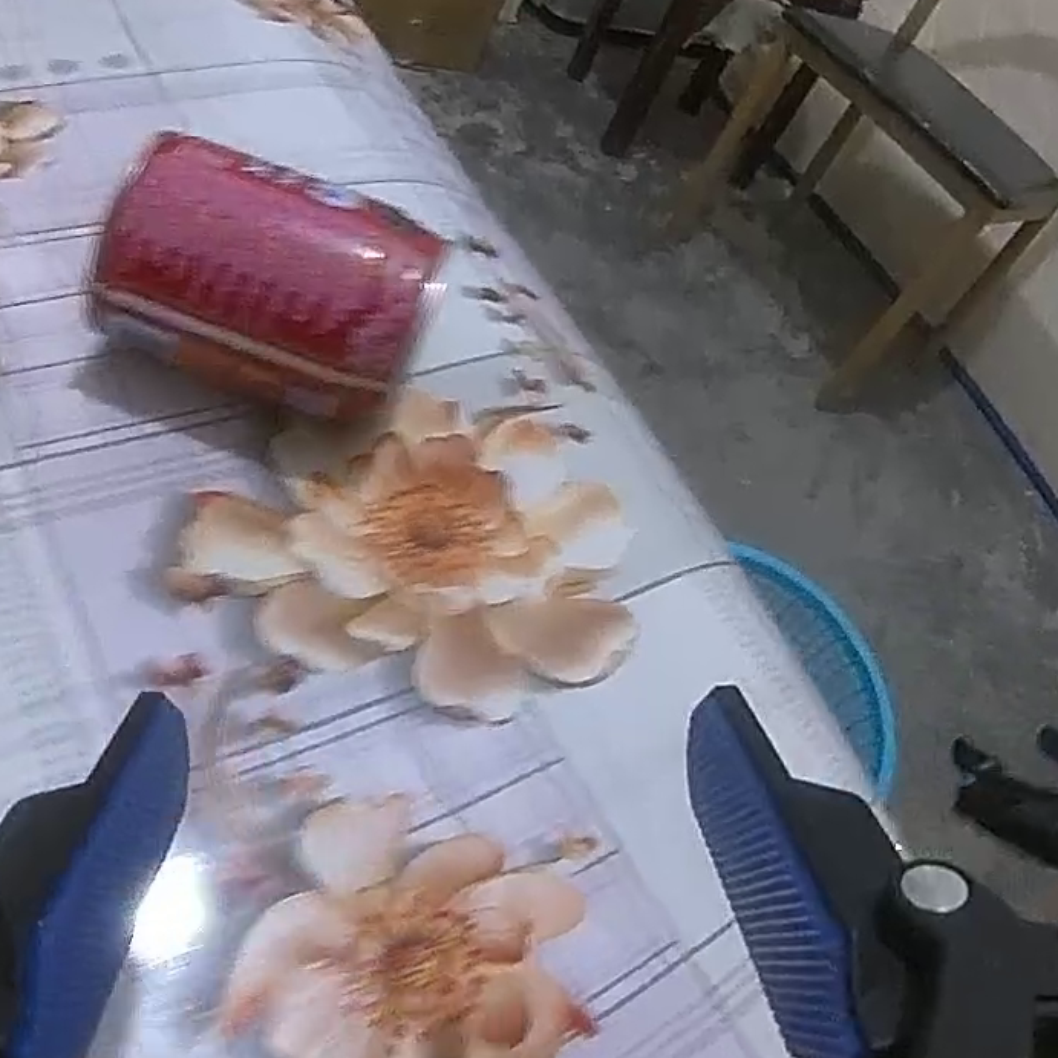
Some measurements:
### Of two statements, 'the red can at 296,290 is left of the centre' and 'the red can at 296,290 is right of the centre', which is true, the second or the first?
the first

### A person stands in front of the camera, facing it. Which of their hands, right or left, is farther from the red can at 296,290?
left

